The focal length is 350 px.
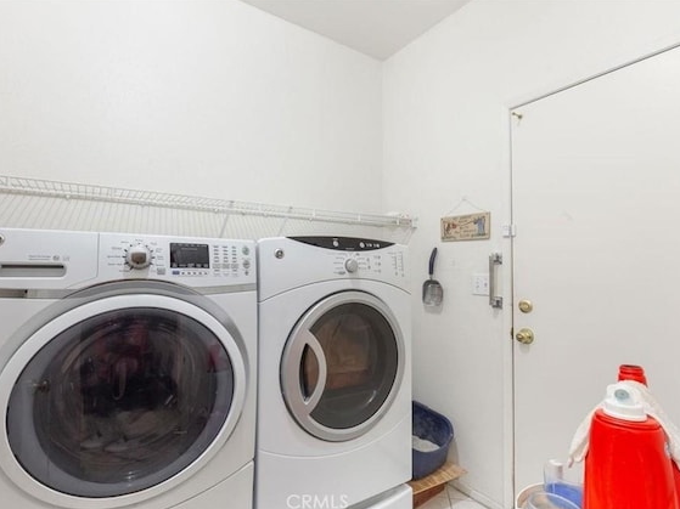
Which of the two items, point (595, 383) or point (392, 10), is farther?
point (392, 10)

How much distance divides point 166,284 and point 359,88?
189 centimetres

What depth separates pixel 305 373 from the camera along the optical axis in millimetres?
1191

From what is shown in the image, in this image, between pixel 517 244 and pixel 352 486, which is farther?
pixel 517 244

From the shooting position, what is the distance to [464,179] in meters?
1.83

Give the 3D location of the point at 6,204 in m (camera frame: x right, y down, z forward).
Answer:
(-1.28, -0.19, 1.26)

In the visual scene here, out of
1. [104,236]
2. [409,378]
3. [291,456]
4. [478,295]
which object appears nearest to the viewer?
[104,236]

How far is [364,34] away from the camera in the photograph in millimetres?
2115

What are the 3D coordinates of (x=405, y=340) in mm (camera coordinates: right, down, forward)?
(269, 359, 1450)

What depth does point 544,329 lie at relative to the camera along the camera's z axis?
1493 mm

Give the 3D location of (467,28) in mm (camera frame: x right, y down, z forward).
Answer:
(667, -1191, 1850)

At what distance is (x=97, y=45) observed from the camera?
144 centimetres

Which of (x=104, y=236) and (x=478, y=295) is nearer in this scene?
(x=104, y=236)

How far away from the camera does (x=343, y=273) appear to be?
1.28 metres

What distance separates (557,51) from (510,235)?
78cm

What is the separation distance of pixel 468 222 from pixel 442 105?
0.71 meters

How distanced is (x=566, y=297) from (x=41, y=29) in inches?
93.3

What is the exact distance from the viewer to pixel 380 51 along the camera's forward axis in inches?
90.4

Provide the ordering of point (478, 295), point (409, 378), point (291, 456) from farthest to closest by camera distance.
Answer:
point (478, 295) → point (409, 378) → point (291, 456)

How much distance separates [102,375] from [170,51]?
1.49 metres

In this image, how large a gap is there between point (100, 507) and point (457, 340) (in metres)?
1.57

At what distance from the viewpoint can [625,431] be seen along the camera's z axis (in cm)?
49

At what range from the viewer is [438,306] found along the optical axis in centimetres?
193
